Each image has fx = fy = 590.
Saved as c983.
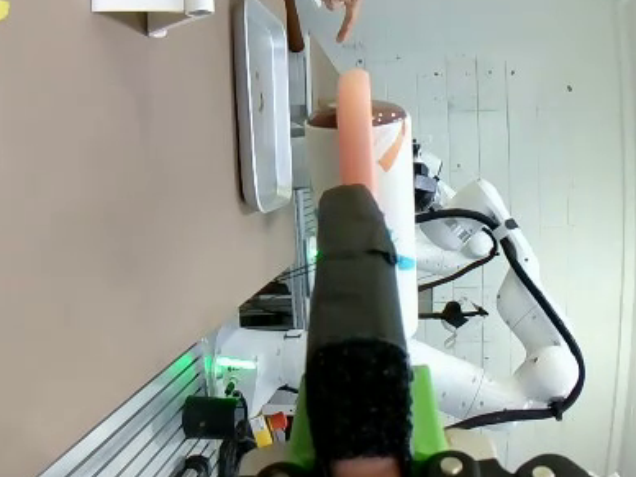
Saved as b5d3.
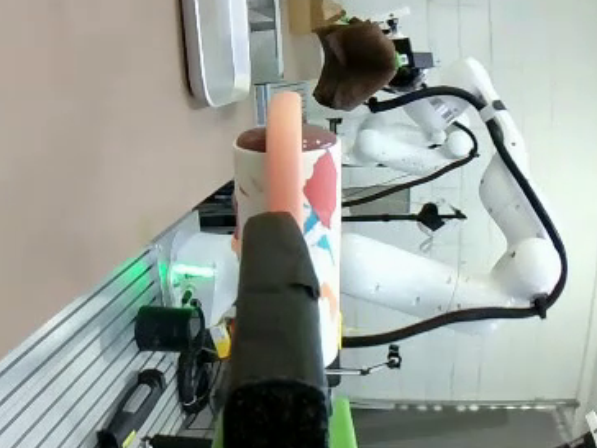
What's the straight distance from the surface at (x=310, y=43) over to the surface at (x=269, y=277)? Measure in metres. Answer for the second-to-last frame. 1.612
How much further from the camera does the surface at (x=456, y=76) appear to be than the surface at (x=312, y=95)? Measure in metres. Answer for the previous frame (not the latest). 1.807
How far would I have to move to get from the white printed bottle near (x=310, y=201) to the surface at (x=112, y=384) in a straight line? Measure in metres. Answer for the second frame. 0.755
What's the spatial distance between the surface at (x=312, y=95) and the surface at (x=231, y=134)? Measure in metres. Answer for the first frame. 1.545
